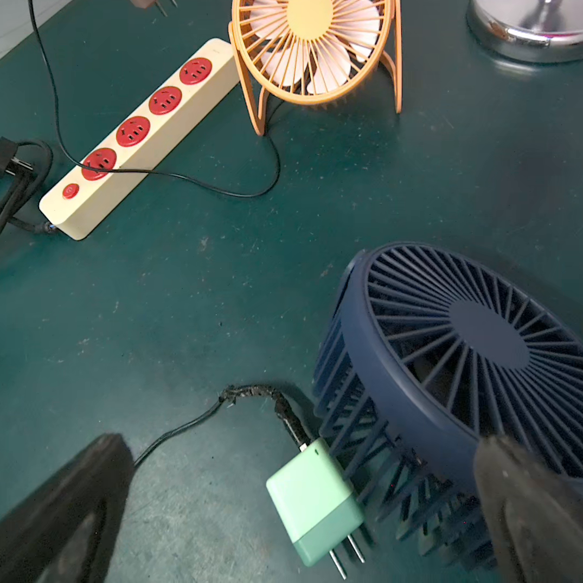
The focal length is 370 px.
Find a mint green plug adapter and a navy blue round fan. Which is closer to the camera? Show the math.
Mint green plug adapter: at (314, 500), depth ~ 20.7 cm
Navy blue round fan: at (448, 362), depth ~ 16.4 cm
Compare the depths: 16.4 < 20.7
Answer: navy blue round fan
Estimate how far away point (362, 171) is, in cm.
33.7
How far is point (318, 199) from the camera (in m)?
0.333
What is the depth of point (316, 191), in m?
0.337
